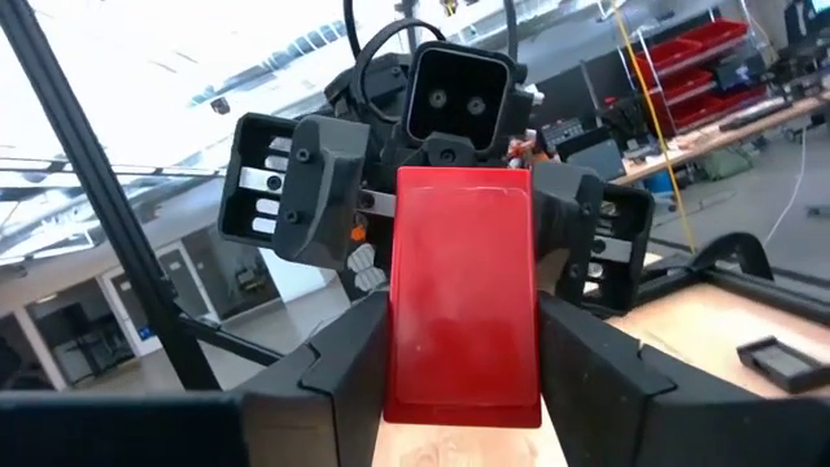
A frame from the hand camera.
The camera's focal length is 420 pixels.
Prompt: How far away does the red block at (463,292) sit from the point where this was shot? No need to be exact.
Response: 10 centimeters

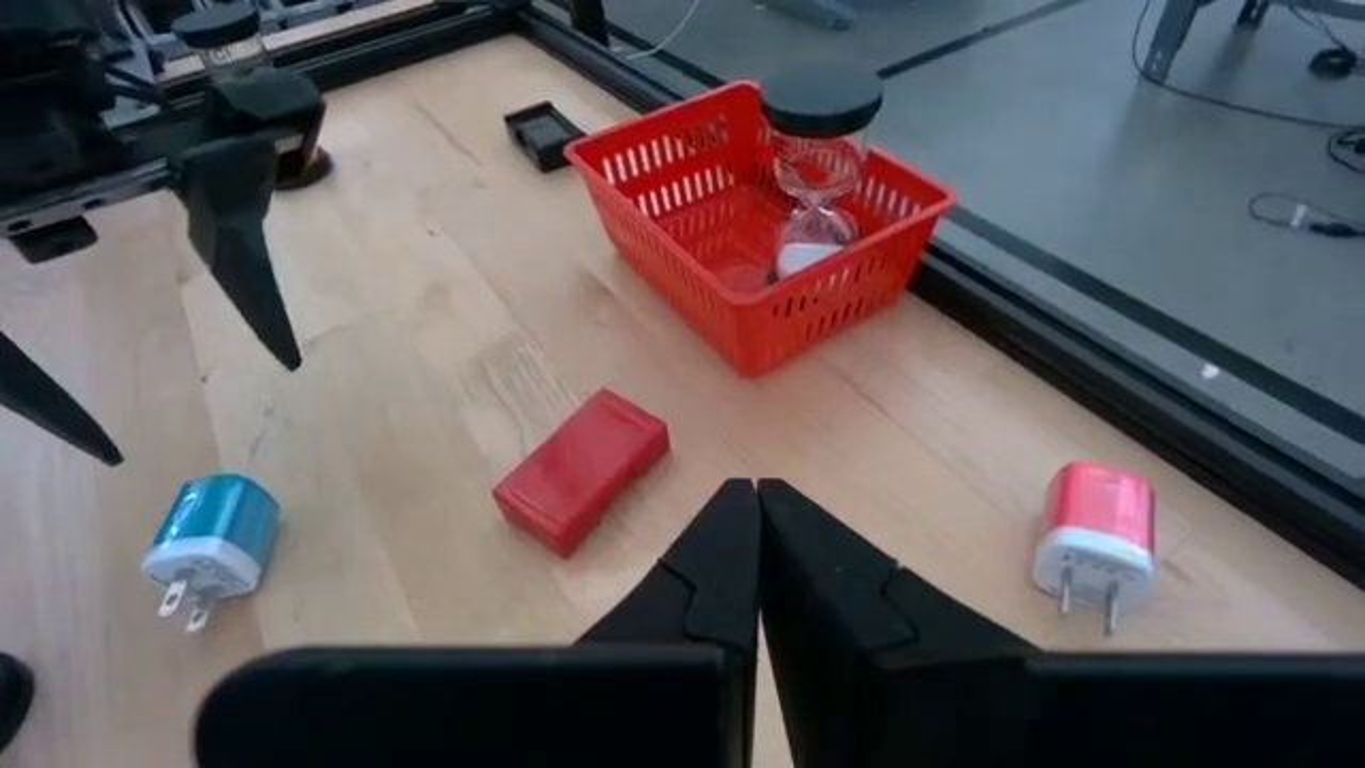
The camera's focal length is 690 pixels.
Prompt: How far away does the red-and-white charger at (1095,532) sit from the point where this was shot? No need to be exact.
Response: 20 centimeters

